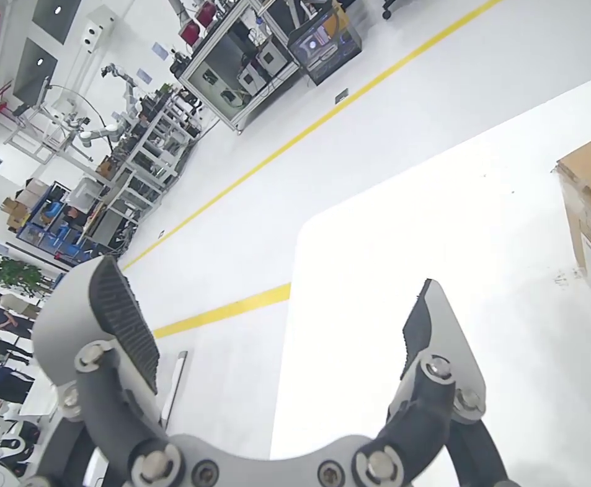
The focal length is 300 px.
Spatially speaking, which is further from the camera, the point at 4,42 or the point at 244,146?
the point at 4,42

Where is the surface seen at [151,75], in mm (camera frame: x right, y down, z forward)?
(-2645, -3100, 5398)

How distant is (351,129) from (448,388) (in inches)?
81.84

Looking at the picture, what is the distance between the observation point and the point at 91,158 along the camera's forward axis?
15.606 feet

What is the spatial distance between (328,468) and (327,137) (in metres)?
2.236

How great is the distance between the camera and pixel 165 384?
5.863 ft

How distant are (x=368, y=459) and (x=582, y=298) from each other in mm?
368

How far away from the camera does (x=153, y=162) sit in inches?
174.60

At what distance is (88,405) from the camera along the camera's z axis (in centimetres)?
6.6

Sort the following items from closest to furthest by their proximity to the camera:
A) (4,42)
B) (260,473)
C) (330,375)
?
(260,473) → (330,375) → (4,42)

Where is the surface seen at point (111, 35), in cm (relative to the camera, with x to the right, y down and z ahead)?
(-327.4, -374.4, 513.3)

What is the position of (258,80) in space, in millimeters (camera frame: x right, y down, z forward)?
(-388, -1692, 3163)

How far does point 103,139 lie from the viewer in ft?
15.430

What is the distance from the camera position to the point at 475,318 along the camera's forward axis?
1.177 ft

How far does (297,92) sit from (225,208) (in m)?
1.366

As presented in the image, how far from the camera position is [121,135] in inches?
172.85

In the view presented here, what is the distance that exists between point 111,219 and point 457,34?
189.31 inches

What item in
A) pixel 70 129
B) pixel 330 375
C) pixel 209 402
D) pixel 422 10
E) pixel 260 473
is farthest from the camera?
pixel 70 129

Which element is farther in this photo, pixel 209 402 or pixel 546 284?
pixel 209 402

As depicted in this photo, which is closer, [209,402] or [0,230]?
[209,402]

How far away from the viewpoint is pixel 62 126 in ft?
13.568

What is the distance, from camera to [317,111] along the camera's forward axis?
2.453 metres

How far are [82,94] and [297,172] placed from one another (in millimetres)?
5446
